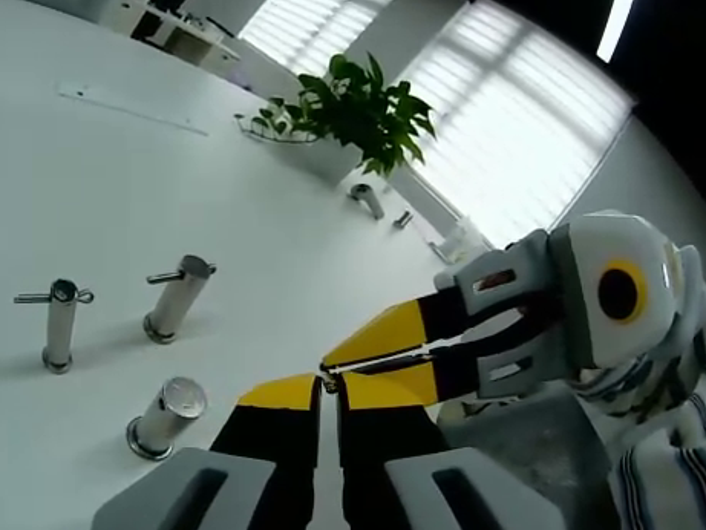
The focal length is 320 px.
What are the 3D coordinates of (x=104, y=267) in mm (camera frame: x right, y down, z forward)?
(-177, 6, 183)

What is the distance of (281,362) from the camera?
25.8 centimetres

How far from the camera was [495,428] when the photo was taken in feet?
0.95

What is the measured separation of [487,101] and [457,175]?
0.67 metres

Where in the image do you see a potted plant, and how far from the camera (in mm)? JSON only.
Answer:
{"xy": [363, 120], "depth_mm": 798}

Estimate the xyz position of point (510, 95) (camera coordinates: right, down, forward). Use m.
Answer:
(1.286, -1.288, 2.094)

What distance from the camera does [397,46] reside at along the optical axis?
7.895 feet

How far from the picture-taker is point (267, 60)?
300.3 centimetres

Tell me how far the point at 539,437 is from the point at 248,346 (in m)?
0.29

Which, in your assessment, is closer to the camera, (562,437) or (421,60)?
(562,437)

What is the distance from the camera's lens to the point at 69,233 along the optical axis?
171 mm

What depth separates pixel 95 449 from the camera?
103 millimetres

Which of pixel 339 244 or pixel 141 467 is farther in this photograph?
pixel 339 244

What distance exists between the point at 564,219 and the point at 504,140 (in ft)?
2.48

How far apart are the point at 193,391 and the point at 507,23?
315.1 cm

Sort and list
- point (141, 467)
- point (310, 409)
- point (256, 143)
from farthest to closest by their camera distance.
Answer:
point (256, 143), point (141, 467), point (310, 409)

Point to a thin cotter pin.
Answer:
(424, 351)

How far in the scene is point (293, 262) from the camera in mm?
400

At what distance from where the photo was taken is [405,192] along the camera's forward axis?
8.005 ft
